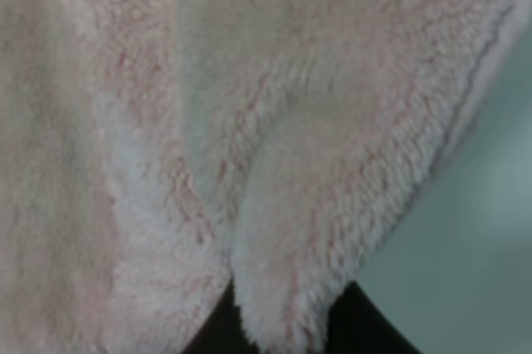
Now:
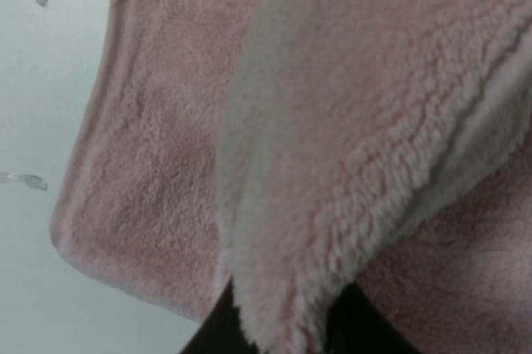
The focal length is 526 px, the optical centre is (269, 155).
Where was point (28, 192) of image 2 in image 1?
out of view
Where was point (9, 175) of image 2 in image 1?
out of view
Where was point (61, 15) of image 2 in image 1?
out of view
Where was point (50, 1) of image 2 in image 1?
out of view
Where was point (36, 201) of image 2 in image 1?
out of view
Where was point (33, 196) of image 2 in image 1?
out of view
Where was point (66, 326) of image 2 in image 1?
out of view
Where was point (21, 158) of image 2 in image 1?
out of view
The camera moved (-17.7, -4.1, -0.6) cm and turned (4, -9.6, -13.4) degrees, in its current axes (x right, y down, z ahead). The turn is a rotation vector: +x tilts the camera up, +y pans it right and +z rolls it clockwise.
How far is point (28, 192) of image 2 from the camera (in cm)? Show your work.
Match in image 1: out of view, so can't triangulate
Depth ≈ 22.3 cm
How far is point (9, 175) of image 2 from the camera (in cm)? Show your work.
Match in image 1: out of view, so can't triangulate
Depth ≈ 22.3 cm
